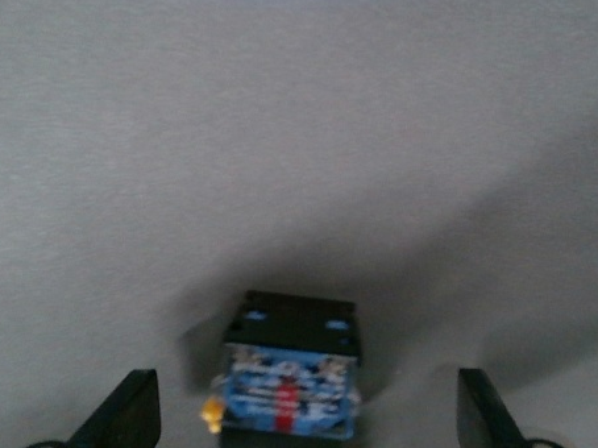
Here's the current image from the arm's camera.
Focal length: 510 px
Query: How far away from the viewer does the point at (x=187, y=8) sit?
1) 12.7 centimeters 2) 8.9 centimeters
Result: 1
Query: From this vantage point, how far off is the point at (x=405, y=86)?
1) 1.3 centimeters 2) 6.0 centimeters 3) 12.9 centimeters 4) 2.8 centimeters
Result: 3
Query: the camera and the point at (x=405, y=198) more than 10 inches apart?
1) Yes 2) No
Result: 2
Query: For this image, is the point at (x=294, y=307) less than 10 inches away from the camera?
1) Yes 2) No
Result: 1
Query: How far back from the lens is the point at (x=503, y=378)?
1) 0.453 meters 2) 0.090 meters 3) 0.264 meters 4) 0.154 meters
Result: 4
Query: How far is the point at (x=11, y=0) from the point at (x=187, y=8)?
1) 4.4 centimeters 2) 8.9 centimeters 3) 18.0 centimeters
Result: 1
